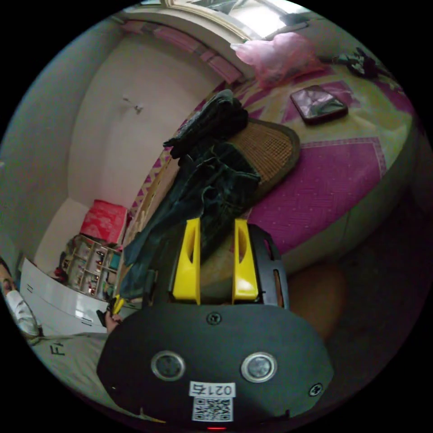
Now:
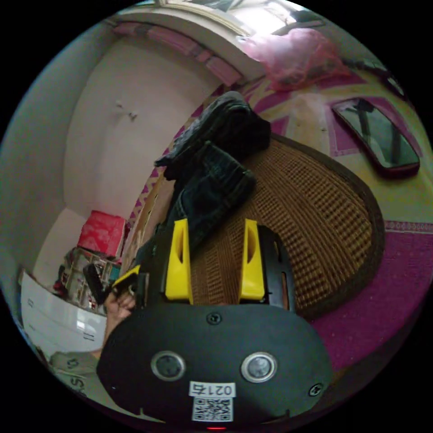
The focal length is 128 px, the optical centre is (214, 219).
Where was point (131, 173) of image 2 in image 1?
[134, 163]
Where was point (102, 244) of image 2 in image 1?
[104, 232]
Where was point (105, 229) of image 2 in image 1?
[107, 217]
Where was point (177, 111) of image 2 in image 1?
[181, 105]
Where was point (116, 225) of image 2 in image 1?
[118, 214]
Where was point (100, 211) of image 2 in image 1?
[103, 200]
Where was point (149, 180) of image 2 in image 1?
[152, 170]
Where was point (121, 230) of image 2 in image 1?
[123, 218]
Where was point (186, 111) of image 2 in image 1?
[189, 105]
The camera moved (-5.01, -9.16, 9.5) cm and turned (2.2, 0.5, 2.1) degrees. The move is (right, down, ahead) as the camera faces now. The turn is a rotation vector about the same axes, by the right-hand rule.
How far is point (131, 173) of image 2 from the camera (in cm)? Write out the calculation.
In image 1: (134, 163)
Lens distortion: too large to triangulate
Depth by eye ~ 223.8 cm
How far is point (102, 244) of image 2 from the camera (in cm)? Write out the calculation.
In image 1: (104, 232)
Lens distortion: too large to triangulate
Depth by eye ~ 248.1 cm
